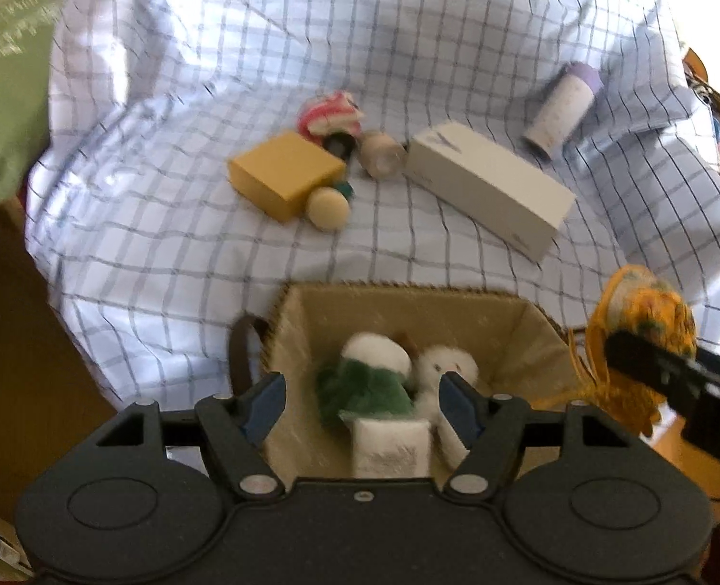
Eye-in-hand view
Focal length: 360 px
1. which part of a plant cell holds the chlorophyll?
the chloroplasts
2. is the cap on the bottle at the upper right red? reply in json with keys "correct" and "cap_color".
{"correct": false, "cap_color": "purple"}
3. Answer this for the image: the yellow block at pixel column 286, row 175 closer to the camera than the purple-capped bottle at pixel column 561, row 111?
Yep
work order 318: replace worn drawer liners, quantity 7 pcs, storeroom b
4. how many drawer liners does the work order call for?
7 pcs
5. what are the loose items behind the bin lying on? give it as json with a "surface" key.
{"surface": "white cloth with a dark grid pattern"}
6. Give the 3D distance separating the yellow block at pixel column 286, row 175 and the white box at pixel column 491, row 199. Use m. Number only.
0.201
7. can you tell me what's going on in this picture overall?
a black gripper is reaching in over a tan, open-topped container holding soft toys and a small white packet. behind it, a yellow block, a long white box, a bottle and a few other small items are spread out on fabric.
